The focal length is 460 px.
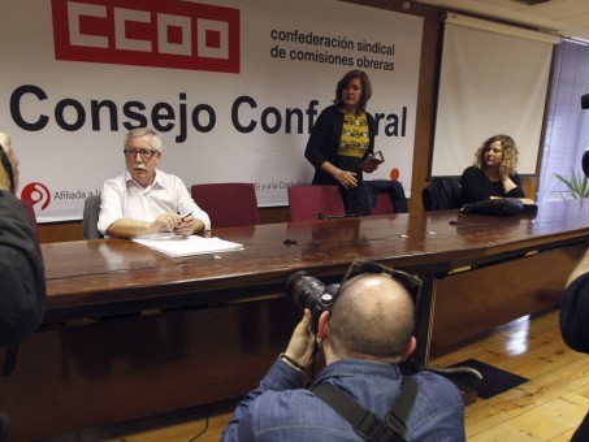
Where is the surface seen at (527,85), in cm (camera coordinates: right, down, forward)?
(259, -153, 549)

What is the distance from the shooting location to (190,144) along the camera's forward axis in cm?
339

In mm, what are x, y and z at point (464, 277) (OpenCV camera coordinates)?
(798, 268, 2281)

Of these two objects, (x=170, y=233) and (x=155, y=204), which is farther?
(x=155, y=204)

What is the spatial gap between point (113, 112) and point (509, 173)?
2.77m

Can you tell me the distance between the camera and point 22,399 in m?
1.37

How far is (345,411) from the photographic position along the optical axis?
2.43ft

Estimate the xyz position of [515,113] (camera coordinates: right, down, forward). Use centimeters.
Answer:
(246, -121, 547)

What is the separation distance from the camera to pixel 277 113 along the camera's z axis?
3.78 metres

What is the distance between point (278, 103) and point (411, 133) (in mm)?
1489

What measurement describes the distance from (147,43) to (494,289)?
2638mm

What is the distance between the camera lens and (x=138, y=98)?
10.2 feet

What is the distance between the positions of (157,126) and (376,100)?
2.05m

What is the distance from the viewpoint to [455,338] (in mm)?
2364

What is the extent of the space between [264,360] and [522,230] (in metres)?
1.46

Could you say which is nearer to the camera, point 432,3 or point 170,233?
point 170,233

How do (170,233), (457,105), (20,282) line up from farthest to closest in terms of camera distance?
(457,105), (170,233), (20,282)

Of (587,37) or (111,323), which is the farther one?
(587,37)

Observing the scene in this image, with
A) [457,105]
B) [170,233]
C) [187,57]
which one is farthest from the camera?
[457,105]

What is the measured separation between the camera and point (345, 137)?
3445mm

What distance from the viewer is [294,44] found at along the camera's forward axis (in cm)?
376

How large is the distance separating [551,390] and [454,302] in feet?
2.03

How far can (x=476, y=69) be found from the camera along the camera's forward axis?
195 inches
